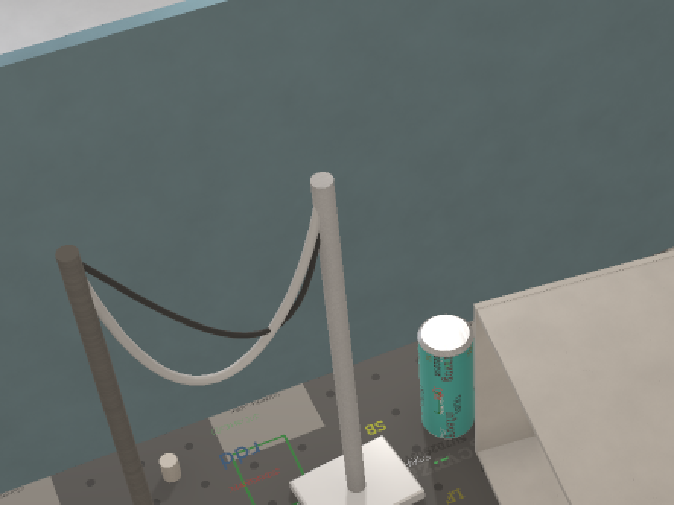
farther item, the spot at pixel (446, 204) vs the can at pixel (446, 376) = the spot at pixel (446, 204)
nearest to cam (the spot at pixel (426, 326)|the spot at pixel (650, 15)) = the spot at pixel (426, 326)
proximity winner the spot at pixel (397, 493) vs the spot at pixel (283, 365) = the spot at pixel (397, 493)
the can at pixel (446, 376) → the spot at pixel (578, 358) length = 0.18m
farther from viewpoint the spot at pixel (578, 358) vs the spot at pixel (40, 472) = the spot at pixel (40, 472)
